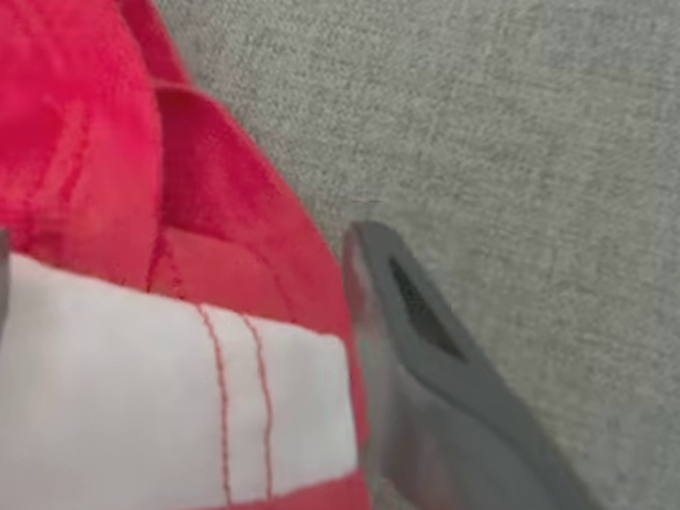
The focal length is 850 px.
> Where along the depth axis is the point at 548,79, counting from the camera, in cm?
12.7 cm from the camera.
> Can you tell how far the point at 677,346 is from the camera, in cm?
Roughly 11.9 cm.
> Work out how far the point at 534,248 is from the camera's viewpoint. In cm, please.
Roughly 12.3 cm from the viewpoint.
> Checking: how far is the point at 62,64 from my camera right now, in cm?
I'd say 11.0 cm.
